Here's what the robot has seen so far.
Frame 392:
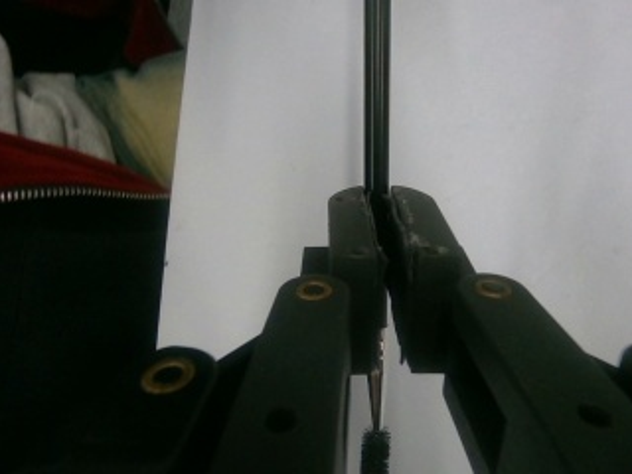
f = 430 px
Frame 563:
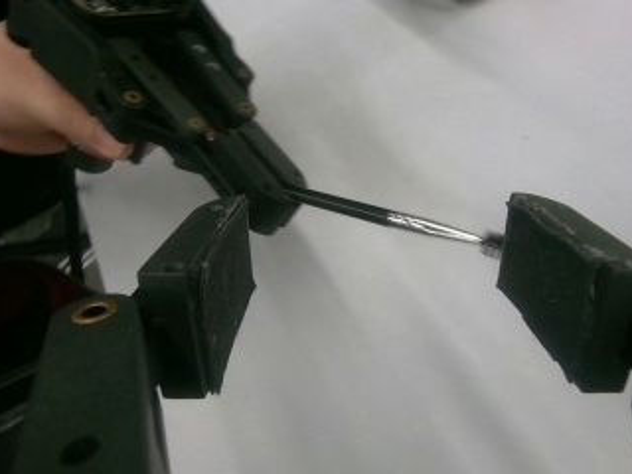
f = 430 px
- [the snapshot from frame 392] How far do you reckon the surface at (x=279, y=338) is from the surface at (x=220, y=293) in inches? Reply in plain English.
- The surface at (x=279, y=338) and the surface at (x=220, y=293) are 6.1 in apart.
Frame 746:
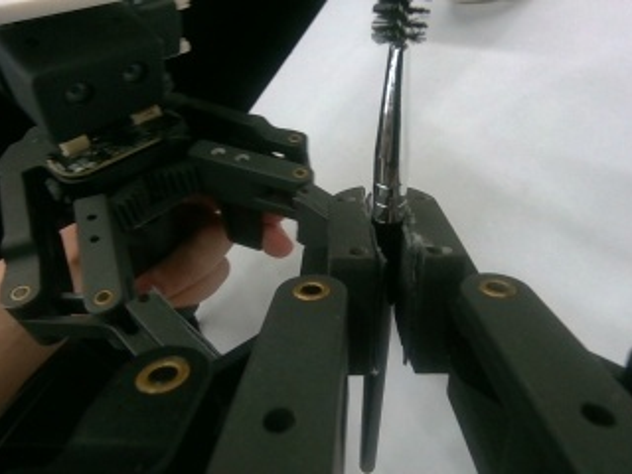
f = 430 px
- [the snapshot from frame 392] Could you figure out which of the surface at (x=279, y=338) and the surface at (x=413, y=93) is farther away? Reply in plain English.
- Of the surface at (x=279, y=338) and the surface at (x=413, y=93), the more distant from the viewpoint is the surface at (x=413, y=93).
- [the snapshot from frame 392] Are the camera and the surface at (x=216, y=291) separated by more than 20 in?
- nope
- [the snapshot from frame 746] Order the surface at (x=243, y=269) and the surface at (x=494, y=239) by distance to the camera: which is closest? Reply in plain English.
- When the surface at (x=243, y=269) and the surface at (x=494, y=239) are compared by distance to the camera, the closer is the surface at (x=494, y=239).
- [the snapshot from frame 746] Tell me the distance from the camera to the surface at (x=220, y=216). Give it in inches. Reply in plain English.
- As far as I can tell, the surface at (x=220, y=216) is 7.7 in from the camera.
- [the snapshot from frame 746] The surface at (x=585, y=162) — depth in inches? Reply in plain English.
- Seen from the camera, the surface at (x=585, y=162) lies at a depth of 6.8 in.
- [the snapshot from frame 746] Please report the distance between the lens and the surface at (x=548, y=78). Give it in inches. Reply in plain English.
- The image puts the surface at (x=548, y=78) at a depth of 8.1 in.
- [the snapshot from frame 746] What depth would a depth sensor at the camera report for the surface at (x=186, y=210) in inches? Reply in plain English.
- The camera is separated from the surface at (x=186, y=210) by 7.8 in.
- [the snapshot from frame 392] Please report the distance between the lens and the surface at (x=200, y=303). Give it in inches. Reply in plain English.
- The surface at (x=200, y=303) is at a depth of 8.4 in.
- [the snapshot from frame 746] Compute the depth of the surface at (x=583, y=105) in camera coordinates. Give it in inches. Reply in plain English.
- Relative to the camera, the surface at (x=583, y=105) sits at a depth of 7.2 in.
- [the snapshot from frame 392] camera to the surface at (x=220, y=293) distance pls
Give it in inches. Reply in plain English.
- In camera coordinates, the surface at (x=220, y=293) has a depth of 8.3 in.
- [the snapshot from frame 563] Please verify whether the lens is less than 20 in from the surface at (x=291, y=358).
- yep
